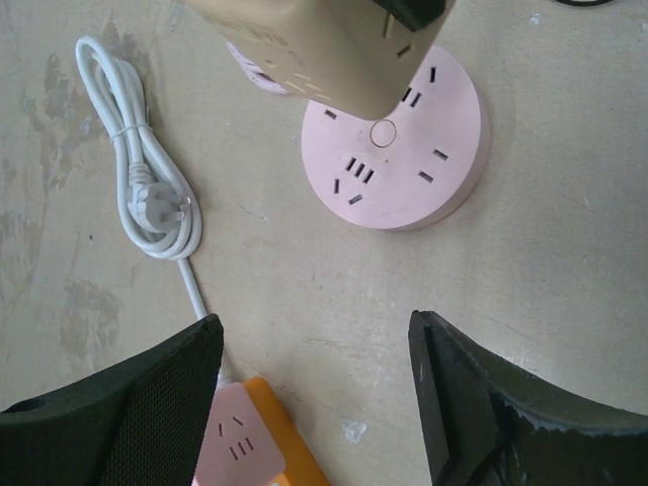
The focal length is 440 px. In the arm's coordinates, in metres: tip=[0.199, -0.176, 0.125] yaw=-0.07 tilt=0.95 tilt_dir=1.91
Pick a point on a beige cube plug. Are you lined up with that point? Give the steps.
Beige cube plug: at (331, 48)
Going straight down, the gripper lands at: (427, 290)
Gap right in the picture ≈ 0.021 m (measured in the arm's xy plane; from this camera angle, the point appears left of the landing spot)
Gap up in the picture ≈ 0.076 m
Picture right, in the arm's axes = (cos(yaw), sin(yaw)) = (cos(-0.07), sin(-0.07)) = (0.998, -0.070)
Picture up, in the arm's axes = (-sin(yaw), cos(yaw)) = (0.070, 0.998)
Move = gap right * picture right + gap up * picture up = 0.021 * (0.998, -0.070) + 0.076 * (0.070, 0.998) = (0.026, 0.074) m
New position = tip + move = (0.199, -0.176) + (0.026, 0.074) = (0.225, -0.102) m
Distance to move = sqrt(0.026^2 + 0.074^2) = 0.078 m
Lined up (within 0.02 m)? 0.078 >= 0.02, so no
